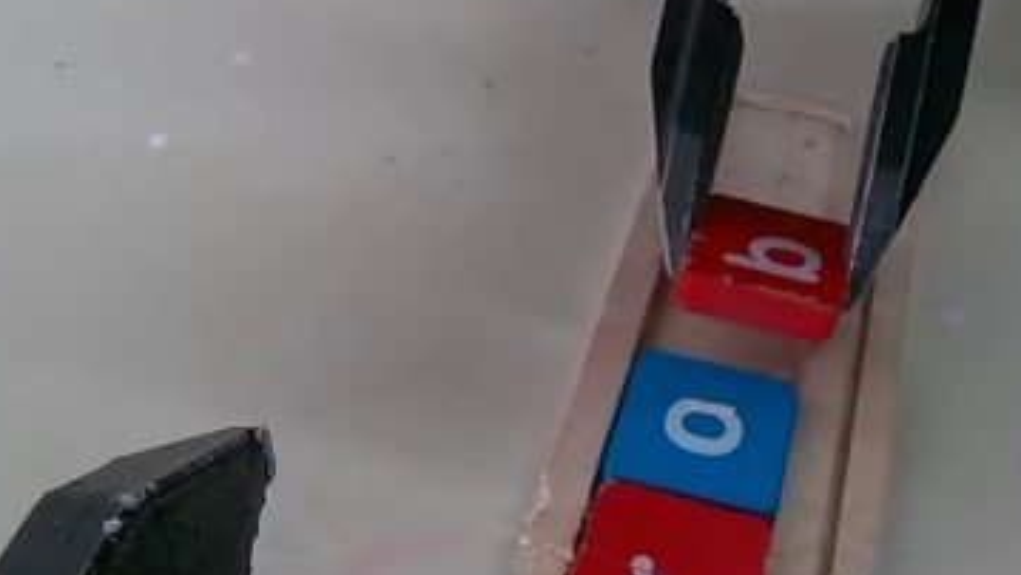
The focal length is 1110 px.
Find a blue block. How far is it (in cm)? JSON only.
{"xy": [703, 428], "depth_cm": 19.9}
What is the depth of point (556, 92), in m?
0.269
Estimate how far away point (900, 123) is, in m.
0.199
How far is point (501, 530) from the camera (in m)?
0.194
